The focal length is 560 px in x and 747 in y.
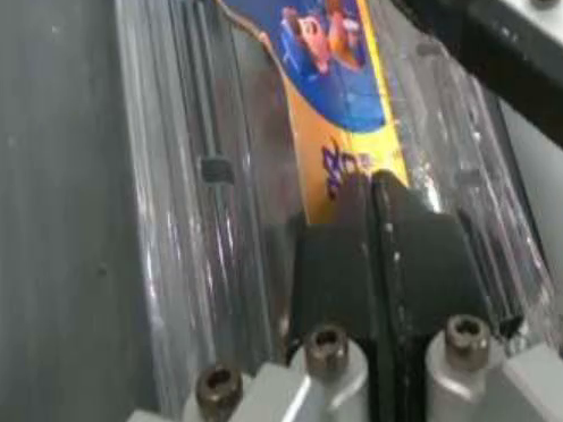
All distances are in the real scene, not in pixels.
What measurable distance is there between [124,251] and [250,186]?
0.034 metres

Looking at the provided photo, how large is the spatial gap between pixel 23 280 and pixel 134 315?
0.072 ft

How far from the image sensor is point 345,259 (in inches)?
4.20

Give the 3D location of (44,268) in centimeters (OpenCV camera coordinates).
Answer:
(-4.4, 0.8, 10.7)

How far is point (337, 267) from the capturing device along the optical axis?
0.105 meters

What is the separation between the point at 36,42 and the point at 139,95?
0.079ft

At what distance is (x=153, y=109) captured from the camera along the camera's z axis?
5.34 inches

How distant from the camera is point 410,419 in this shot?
9.5 centimetres

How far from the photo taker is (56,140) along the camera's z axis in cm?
11.7

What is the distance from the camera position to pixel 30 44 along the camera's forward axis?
119 millimetres

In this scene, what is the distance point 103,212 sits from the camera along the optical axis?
0.390 ft

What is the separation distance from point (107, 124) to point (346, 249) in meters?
0.058

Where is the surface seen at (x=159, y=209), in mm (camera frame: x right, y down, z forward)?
(-28, -1, 130)

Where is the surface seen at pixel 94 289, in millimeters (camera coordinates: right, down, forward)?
(-36, 11, 112)

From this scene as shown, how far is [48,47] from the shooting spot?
0.401 ft

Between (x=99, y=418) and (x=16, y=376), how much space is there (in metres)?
0.015

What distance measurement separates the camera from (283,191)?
14.2 centimetres

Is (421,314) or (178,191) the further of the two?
(178,191)

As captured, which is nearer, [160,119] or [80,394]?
[80,394]
